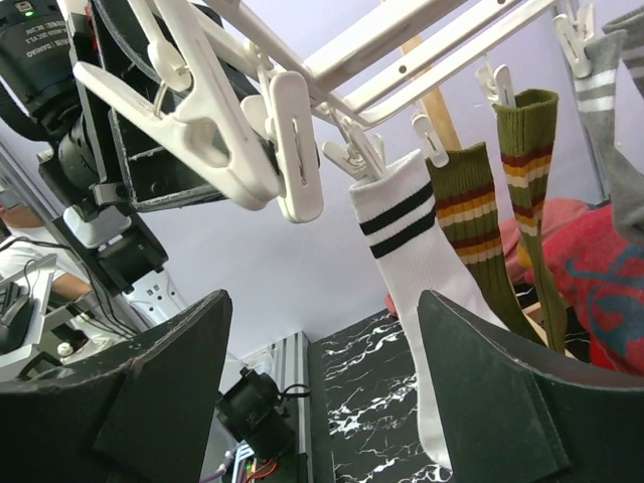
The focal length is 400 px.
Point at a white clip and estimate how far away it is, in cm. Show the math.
Position in the image: (421, 121)
Endpoints: (416, 113), (443, 166)
Size in pixels = √((443 − 416)² + (166 − 113)²) = 59 px
Actual size ≈ 5.0 cm
Distance = focal length × actual size / size in pixels = 400 × 5.0 / 59 = 33.9 cm
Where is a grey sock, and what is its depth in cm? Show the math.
Position in the image: (596, 90)
Endpoints: (598, 39), (621, 236)
Size in pixels = √((621 − 598)² + (236 − 39)²) = 198 px
Actual size ≈ 17.4 cm
Distance = focal length × actual size / size in pixels = 400 × 17.4 / 198 = 35.2 cm
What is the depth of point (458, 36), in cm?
25.0
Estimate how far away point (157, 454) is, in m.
0.085
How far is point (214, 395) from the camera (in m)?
0.128
